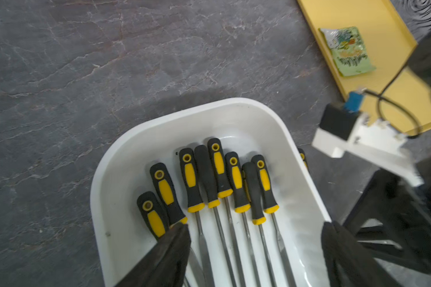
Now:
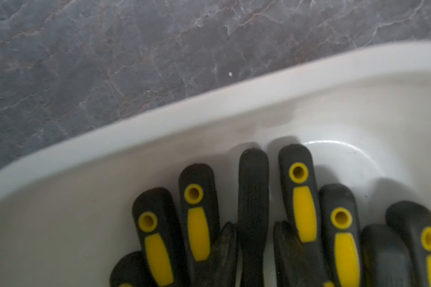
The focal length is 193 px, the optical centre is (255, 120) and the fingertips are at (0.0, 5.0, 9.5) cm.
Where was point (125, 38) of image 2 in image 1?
[123, 94]
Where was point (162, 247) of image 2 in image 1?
[167, 185]
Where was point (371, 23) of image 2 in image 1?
[239, 92]
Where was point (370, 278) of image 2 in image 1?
[246, 182]
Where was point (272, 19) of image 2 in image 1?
[200, 88]
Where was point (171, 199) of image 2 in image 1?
[166, 166]
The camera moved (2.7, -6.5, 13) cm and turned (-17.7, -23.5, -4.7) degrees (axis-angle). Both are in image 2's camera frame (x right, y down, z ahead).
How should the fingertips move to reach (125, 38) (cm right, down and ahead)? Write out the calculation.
In image 1: (123, 94)
Lens distortion: small
With the camera's turn undone = (123, 94) rotated by (17.7, 23.5, 4.7) degrees = (216, 31)
Disparity in x = 216 - 125 = 91 px
Pixels from centre = 216 - 255 = -39 px
Depth = (focal length × move right - pixels from centre × move ahead) / disparity = (193 × 2.7 - (-39) × 13) / 91 = (521.1 - (-507)) / 91 = 1028.1 / 91 = 11.3 cm
Right of the camera ≈ -7.6 cm
Down from the camera ≈ -4.5 cm
From the fingertips = (right, down, depth) - fingertips = (-7.6, -4.5, 11.3) - (0.0, 5.0, 9.5) = (-7.6, -9.5, 1.8) cm
Is that point where the fingertips would close? no
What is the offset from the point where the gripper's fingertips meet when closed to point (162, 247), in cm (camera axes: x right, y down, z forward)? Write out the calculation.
In image 1: (167, 185)
Lens distortion: small
With the camera's turn undone = (167, 185) rotated by (17.7, 23.5, 4.7) degrees = (252, 116)
Disparity in y = 116 - 247 = -131 px
Pixels from centre = 116 - 120 = -4 px
Depth = (focal length × move down - pixels from centre × move ahead) / disparity = (193 × (-6.5) - (-4) × 13) / (-131) = (-1254.5 - (-52)) / (-131) = -1202.5 / (-131) = 9.2 cm
Right of the camera ≈ -4.4 cm
Down from the camera ≈ 5.6 cm
From the fingertips = (right, down, depth) - fingertips = (-4.4, 5.6, 9.2) - (0.0, 5.0, 9.5) = (-4.4, 0.6, -0.3) cm
Is that point where the fingertips would close? maybe
